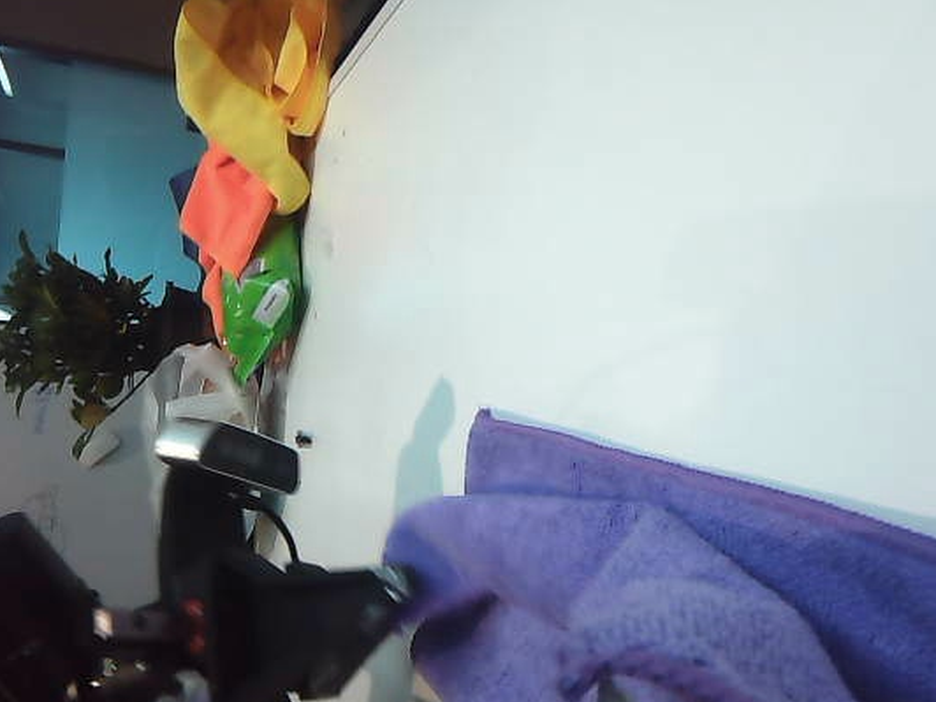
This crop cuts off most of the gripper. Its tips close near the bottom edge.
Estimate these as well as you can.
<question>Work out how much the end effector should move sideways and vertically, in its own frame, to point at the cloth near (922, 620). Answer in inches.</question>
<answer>right: 3.8in, down: 1.7in</answer>
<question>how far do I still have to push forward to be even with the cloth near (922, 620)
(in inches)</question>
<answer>2.0in</answer>
